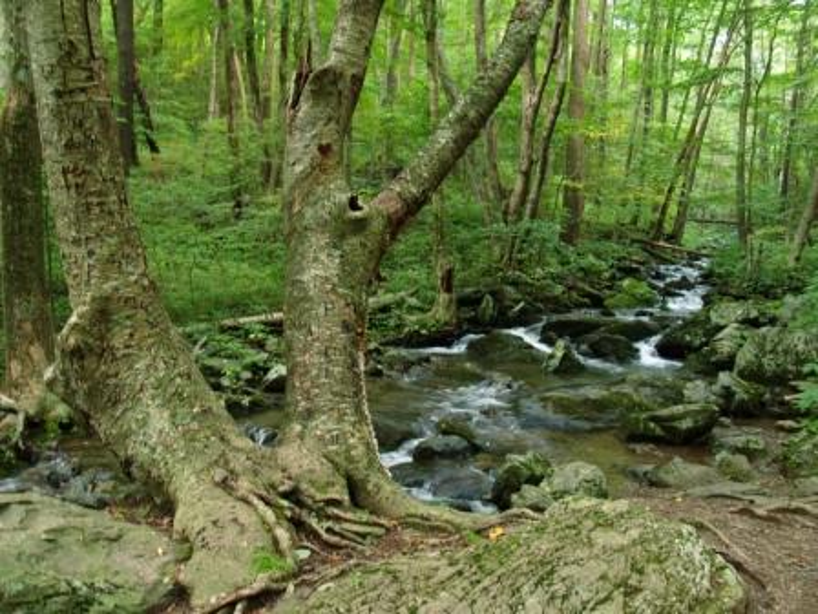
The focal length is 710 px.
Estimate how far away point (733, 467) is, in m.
6.688
